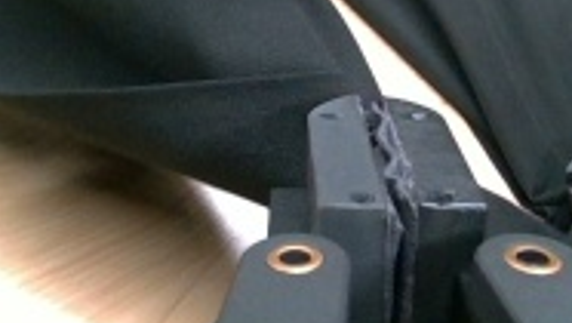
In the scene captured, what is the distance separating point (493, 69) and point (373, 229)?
17.8 cm

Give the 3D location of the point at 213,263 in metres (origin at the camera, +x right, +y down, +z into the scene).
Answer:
(-0.019, 0.026, 0.175)

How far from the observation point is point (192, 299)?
0.17 m

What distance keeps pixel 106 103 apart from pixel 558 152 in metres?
0.16

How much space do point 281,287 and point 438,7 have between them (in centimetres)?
19.6

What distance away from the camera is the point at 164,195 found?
0.592ft

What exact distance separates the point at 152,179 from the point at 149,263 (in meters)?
0.02

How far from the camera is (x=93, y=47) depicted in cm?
16.9

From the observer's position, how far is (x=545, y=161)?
0.23 metres

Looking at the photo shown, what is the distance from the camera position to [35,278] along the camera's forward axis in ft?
0.52

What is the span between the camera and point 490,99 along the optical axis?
23.8 centimetres

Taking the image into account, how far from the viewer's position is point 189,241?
17.6 centimetres

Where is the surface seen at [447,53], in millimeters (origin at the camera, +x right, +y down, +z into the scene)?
(59, -40, 243)

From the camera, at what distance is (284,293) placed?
0.07 metres

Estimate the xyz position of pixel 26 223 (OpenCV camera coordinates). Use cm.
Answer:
(-6.4, 1.5, 16.6)

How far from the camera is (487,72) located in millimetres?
242
